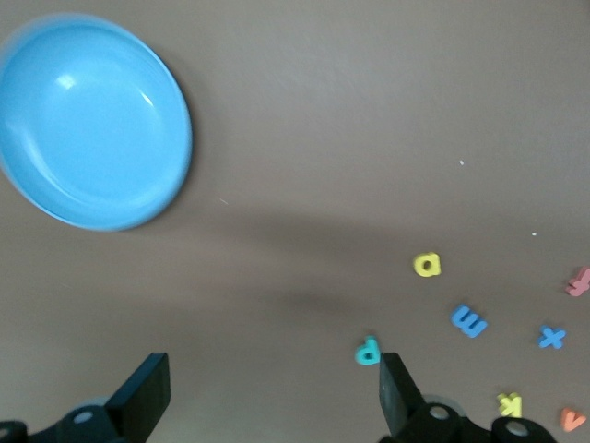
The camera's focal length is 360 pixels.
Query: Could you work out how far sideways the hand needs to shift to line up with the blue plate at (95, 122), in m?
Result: 0.195 m to the left
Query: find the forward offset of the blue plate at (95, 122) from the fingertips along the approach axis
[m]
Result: about 0.208 m
